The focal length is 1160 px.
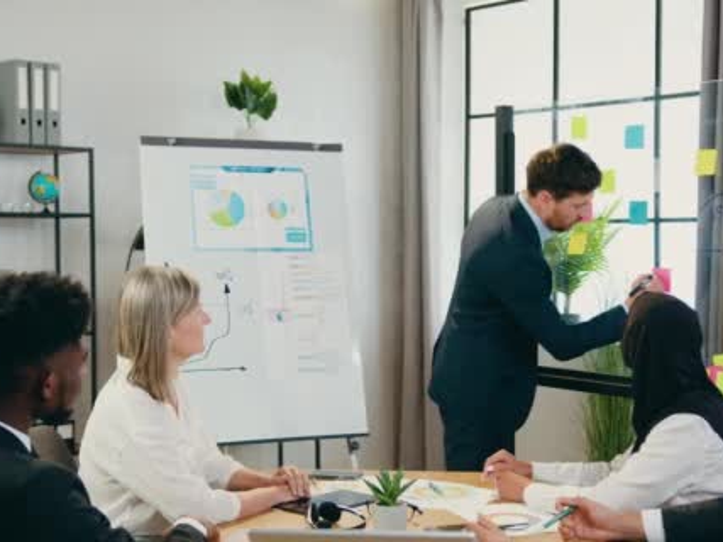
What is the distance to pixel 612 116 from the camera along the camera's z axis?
443cm

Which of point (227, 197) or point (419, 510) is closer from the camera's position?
point (419, 510)

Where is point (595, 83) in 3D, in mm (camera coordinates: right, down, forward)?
(1136, -909, 5600)

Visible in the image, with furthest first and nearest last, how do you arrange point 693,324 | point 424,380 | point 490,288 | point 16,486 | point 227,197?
point 424,380 > point 227,197 > point 490,288 > point 693,324 > point 16,486

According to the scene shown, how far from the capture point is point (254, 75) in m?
5.68

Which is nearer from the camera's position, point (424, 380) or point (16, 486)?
point (16, 486)

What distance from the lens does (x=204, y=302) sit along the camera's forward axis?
4.73 m

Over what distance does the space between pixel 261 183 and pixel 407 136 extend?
1449mm

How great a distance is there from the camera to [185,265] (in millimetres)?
4652

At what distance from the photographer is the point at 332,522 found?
262 cm

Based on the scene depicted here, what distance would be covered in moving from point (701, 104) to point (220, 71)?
2.28 m

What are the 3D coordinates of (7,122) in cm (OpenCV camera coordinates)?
(-139, -58, 458)

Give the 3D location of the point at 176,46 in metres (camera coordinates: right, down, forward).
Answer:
(-0.86, -1.04, 5.38)

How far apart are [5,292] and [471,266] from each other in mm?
2100

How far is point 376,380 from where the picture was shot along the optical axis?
6.16 meters

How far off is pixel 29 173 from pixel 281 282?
45.2 inches

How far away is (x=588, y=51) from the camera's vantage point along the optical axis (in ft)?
18.5

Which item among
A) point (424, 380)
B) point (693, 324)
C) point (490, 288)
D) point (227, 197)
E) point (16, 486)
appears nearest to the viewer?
point (16, 486)

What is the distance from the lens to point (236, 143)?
4.88 metres

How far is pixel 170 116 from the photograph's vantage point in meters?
5.35

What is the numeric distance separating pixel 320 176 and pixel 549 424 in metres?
1.75

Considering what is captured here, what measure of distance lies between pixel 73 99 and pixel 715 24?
9.03 ft
